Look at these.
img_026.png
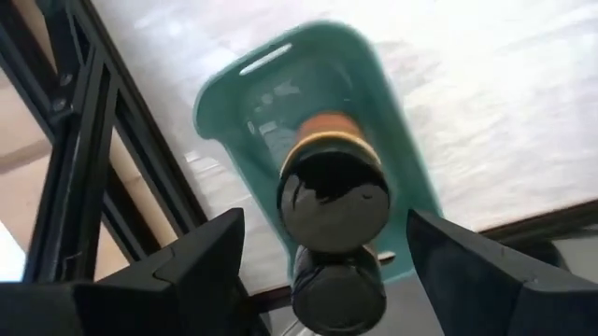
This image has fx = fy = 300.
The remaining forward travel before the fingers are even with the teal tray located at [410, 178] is 8 centimetres.
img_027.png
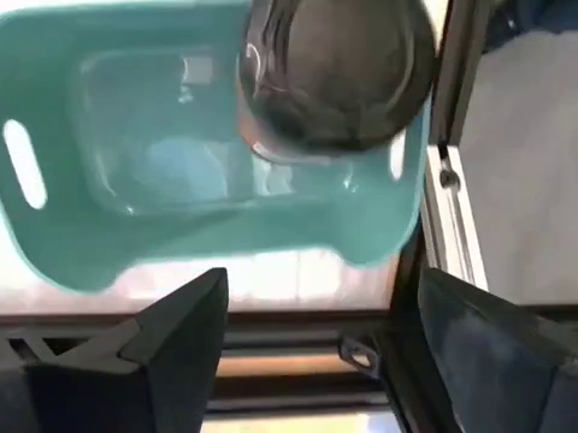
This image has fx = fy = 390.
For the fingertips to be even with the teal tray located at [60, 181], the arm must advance 7 centimetres.
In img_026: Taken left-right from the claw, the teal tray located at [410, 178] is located 6 centimetres to the right.
